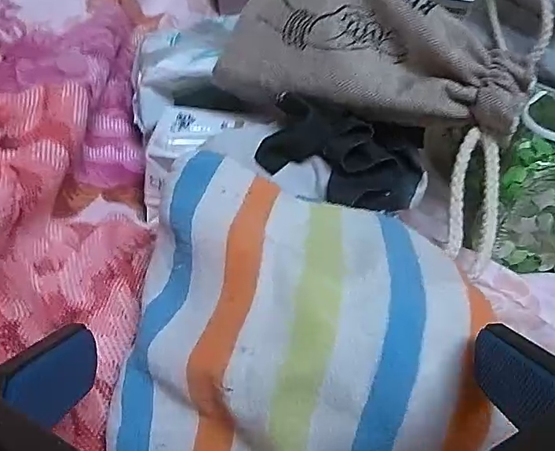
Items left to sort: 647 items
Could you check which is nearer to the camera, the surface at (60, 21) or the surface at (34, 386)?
surface at (34, 386)
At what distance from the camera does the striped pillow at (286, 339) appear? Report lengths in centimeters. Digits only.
15.6
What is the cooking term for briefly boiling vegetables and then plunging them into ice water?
Blanching
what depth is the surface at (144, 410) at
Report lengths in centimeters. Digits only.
16.5
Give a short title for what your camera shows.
Striped Cloth Item Among Assorted Fabrics
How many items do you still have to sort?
647 items
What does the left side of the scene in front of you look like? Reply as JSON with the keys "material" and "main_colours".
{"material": "textured fabric", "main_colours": ["pink", "coral", "purple"]}
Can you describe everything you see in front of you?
A soft white item with blue, orange and yellow-green stripes fills the foreground, between two dark blue gripper fingers. Behind it are a brownish-grey cloth bag with a pale drawstring cord and a black printed design, some black fabric and a few whitish packages. Pink and purple textured fabric lies on the left, and something with green leaf-like shapes is on the right.
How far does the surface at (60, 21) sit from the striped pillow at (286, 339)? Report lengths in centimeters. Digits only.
24.2
